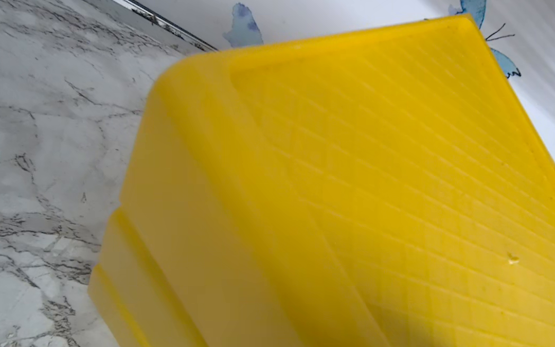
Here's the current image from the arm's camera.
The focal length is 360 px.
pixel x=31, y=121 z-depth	11.5 in.
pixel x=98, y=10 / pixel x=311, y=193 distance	13.7 in.
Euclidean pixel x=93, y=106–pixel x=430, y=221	11.6 in.
